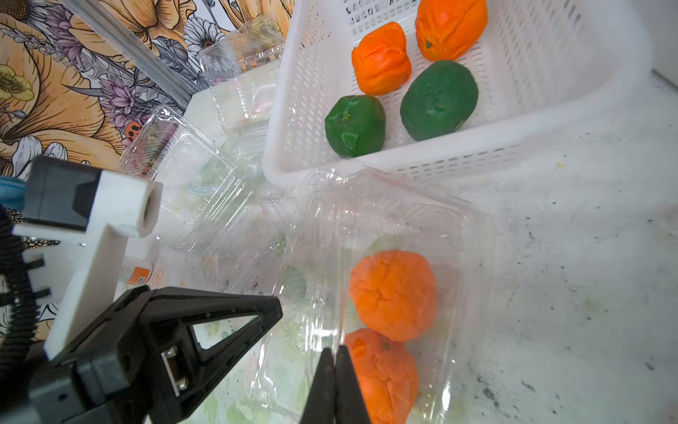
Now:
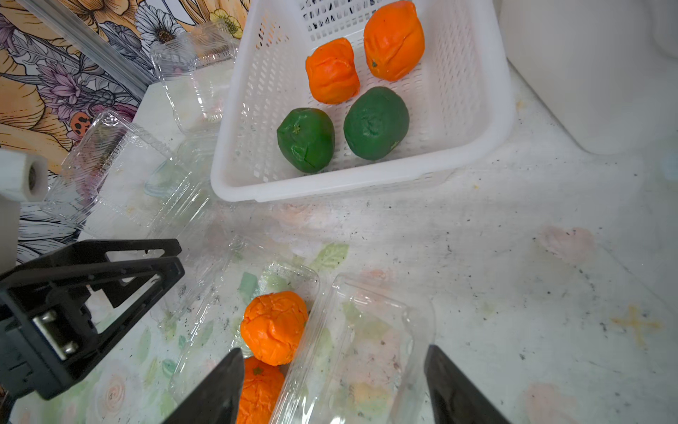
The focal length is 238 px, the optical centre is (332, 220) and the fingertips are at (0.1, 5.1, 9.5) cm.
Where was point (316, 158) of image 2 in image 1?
[367, 146]
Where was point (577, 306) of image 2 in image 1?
out of view
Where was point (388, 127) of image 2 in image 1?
[456, 102]
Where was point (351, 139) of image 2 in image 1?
[411, 120]
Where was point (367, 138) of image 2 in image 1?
[431, 116]
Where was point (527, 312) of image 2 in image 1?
[651, 310]
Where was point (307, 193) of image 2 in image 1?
[363, 170]
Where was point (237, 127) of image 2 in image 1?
[286, 118]
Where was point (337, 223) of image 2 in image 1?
[390, 212]
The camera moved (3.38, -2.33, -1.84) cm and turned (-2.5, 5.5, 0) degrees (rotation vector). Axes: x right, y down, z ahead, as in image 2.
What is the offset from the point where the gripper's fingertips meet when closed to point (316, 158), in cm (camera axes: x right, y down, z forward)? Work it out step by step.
In image 1: (367, 146)
Lens distortion: small
Without the rotation = (367, 146) rotated by (2.5, -5.5, 0) degrees = (344, 135)
Shift in x = 344 - 316 = 28 px
Pixels from centre = 344 - 332 = 12 px
Depth = (focal length * move right - pixels from centre * move ahead) / shift = (238 * 3.38 - 12 * (-1.84)) / 28 = (804.44 - (-22.08)) / 28 = 826.52 / 28 = 29.5 cm
Right of the camera ≈ -2.0 cm
Down from the camera ≈ -7.2 cm
From the fingertips = (right, down, depth) - fingertips = (-2.0, -7.2, 29.5) - (0.1, 5.1, 9.5) = (-2.1, -12.3, 20.0) cm
Would the fingertips close on that exact spot? no
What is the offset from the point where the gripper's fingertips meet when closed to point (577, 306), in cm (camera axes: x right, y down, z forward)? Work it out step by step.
In image 1: out of view, so can't triangulate
Depth ≈ 19.1 cm
Right of the camera ≈ 19.8 cm
Down from the camera ≈ 6.4 cm
From the fingertips = (right, down, depth) - fingertips = (19.8, 6.4, 19.1) - (0.1, 5.1, 9.5) = (19.7, 1.3, 9.6) cm
Would the fingertips close on that exact spot? no
